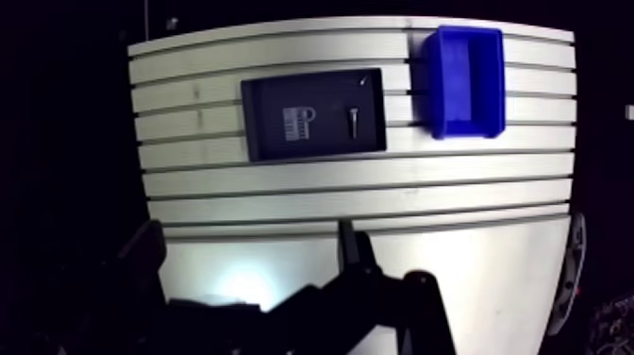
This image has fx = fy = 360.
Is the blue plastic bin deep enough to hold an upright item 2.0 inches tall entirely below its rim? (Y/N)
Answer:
Y.
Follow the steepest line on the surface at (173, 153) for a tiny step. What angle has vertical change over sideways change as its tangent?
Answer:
0°.
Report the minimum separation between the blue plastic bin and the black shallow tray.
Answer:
2.7 inches.
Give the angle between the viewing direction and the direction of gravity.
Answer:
12°.
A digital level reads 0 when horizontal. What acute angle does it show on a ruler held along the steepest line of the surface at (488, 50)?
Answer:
84°.
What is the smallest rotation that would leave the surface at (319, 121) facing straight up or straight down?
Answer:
2°.
